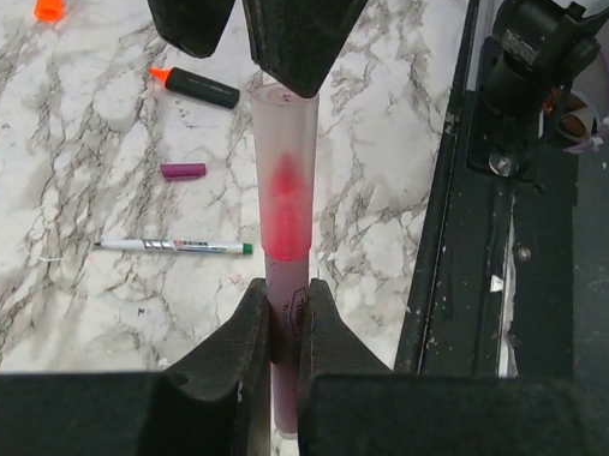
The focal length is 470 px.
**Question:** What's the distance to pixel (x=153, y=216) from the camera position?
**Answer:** I'd estimate 43.0cm.

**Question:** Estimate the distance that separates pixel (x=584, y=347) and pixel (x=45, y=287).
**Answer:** About 45.8cm, straight-line.

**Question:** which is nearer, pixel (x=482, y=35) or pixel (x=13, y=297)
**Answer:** Pixel (x=13, y=297) is in front.

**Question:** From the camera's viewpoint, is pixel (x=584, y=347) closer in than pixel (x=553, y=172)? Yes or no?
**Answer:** Yes

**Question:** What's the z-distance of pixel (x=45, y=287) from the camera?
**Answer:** Its depth is about 39.3cm.

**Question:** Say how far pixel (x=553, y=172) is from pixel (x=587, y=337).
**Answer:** Around 17.3cm.

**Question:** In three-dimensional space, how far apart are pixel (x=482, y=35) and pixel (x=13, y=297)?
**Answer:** Approximately 57.4cm.

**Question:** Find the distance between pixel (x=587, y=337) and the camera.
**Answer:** Approximately 39.7cm.

